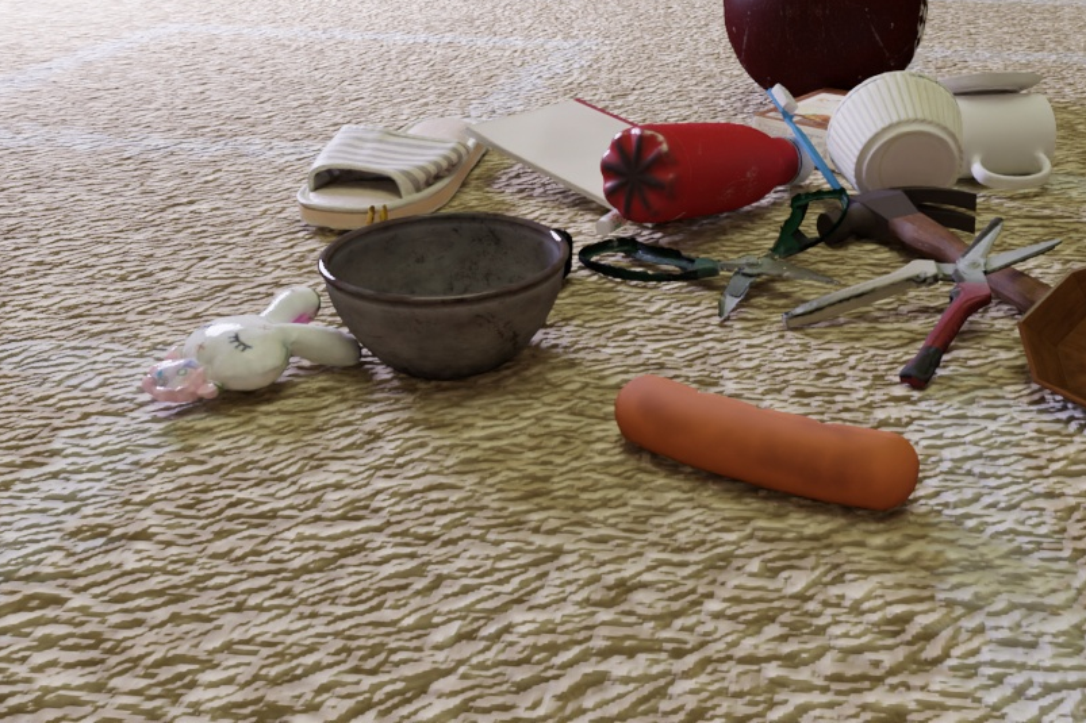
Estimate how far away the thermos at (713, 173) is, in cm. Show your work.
Edges: (602, 181), (800, 155)
Physical size across the view ≈ 16.0 cm
Size in the image = √((800 − 602)² + (181 − 155)²) = 200 px
Focal length ≈ 1240 px
Distance = focal length × physical size ÷ size in the image = 1240 × 16.0 ÷ 200 = 99.2 cm
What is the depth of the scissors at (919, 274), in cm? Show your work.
Edges: (786, 323), (1060, 241)
Physical size across the view ≈ 18.5 cm
Size in the image = √((1060 − 786)² + (323 − 241)²) = 286 px
Distance = focal length × physical size ÷ size in the image = 1240 × 18.5 ÷ 286 = 80.2 cm
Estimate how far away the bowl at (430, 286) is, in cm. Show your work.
Edges: (317, 266), (572, 266)
Physical size across the view ≈ 15.3 cm
Size in the image = 572 − 317 = 255 px
Distance = focal length × physical size ÷ size in the image = 1240 × 15.3 ÷ 255 = 74.4 cm
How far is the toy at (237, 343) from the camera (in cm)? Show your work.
Edges: (143, 388), (352, 336)
Physical size across the view ≈ 12.4 cm
Size in the image = √((352 − 143)² + (388 − 336)²) = 215 px
Distance = focal length × physical size ÷ size in the image = 1240 × 12.4 ÷ 215 = 71.5 cm
